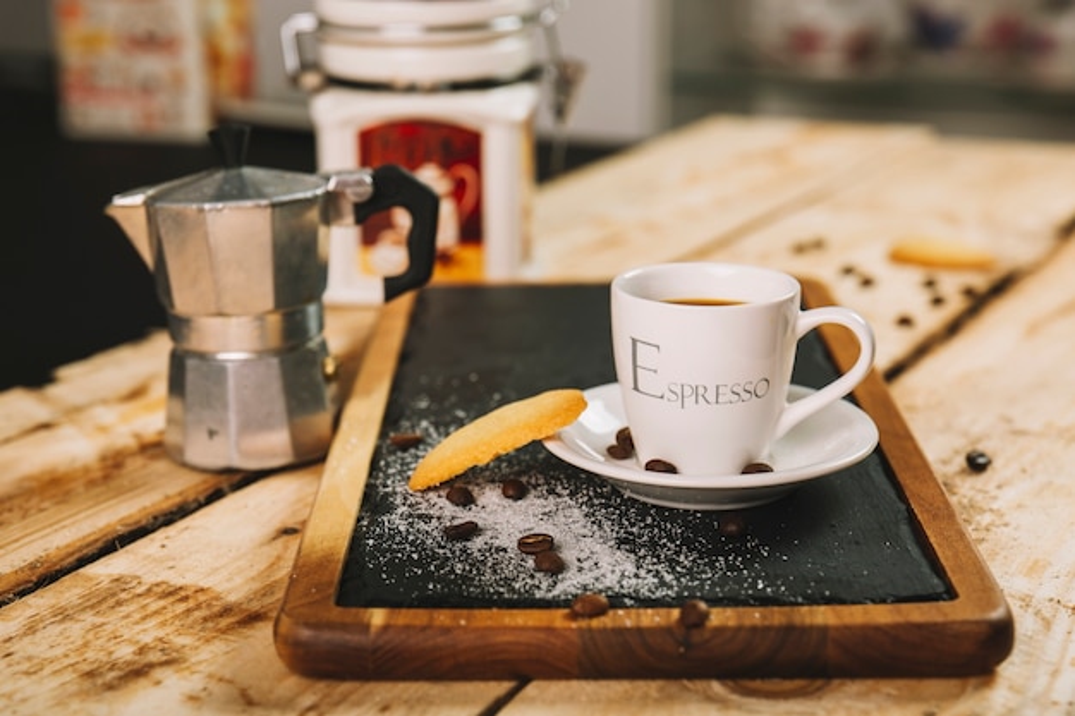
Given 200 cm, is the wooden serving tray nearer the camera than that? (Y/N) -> Y
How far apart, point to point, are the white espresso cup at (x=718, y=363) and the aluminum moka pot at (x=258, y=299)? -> 19.7 cm
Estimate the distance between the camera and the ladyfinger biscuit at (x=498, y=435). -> 81.5 cm
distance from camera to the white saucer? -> 78.7 cm
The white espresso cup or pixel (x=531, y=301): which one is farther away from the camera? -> pixel (x=531, y=301)
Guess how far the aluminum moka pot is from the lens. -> 87.9 cm
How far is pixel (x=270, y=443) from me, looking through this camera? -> 89.1 cm
